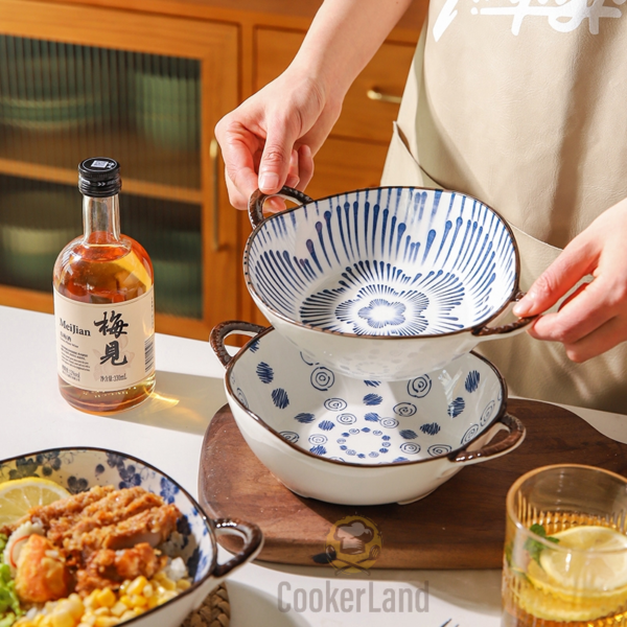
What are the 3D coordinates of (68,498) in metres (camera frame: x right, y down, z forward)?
(-0.18, 0.14, 0.60)

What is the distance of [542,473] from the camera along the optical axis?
58cm

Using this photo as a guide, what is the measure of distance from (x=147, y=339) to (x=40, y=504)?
23cm

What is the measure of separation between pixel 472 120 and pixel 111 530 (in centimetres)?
65

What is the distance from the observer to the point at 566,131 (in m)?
0.89

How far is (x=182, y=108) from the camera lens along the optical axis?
74.9 inches

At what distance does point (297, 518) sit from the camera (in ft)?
2.28

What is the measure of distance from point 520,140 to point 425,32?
0.81ft

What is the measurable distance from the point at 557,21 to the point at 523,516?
55 cm

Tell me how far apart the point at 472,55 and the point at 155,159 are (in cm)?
120

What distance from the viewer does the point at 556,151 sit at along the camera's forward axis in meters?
0.90

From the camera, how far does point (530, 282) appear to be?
0.96 m

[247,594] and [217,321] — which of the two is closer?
[247,594]

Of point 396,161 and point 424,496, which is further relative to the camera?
point 396,161

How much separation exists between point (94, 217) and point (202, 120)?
1149 mm

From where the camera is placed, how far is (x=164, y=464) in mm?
787

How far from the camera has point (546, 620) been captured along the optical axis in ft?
1.79

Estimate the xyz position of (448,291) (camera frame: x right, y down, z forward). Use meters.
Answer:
(0.13, -0.02, 0.79)

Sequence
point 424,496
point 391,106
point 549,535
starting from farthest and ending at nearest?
point 391,106 → point 424,496 → point 549,535

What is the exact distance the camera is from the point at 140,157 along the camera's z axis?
2.01 meters

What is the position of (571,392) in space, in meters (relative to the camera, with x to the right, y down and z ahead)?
(0.32, 0.10, 1.00)

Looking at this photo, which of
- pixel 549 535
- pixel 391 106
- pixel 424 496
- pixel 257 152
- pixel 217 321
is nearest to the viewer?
pixel 549 535

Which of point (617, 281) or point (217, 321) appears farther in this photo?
point (217, 321)
